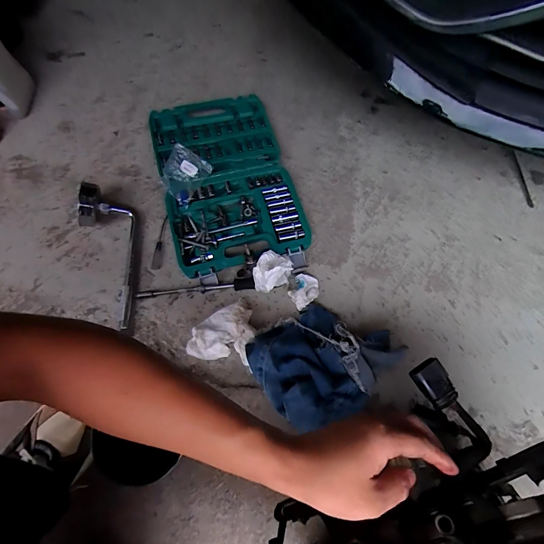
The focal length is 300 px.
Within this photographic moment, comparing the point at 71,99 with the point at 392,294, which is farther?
the point at 71,99

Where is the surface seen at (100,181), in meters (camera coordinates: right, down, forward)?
(-0.343, -0.181, 0.600)

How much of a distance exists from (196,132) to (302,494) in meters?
0.65

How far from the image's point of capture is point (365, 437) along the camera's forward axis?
247mm

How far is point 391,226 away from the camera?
60.8 centimetres

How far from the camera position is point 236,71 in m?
0.70

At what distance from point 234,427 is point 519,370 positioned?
533 millimetres

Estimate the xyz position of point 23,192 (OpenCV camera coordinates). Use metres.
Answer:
(-0.480, -0.153, 0.581)

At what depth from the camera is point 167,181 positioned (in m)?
0.56

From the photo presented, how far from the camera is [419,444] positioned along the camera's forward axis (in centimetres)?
25.2

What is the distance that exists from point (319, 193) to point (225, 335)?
1.120 ft

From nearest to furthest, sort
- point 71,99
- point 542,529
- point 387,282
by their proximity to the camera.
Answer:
point 542,529, point 387,282, point 71,99

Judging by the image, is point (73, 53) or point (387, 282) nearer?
point (387, 282)

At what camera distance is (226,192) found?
0.59m

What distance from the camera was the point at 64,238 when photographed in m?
0.56

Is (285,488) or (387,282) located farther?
(387,282)

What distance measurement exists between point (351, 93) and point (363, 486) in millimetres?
800

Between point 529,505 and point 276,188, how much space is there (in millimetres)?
547

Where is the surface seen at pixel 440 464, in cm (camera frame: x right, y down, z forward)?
(14.3, 16.4, 25.5)

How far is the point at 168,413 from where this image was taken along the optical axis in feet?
0.80

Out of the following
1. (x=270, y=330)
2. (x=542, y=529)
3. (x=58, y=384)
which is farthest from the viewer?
(x=270, y=330)

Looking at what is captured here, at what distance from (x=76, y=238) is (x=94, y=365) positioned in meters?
0.42

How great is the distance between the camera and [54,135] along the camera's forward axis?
2.016ft
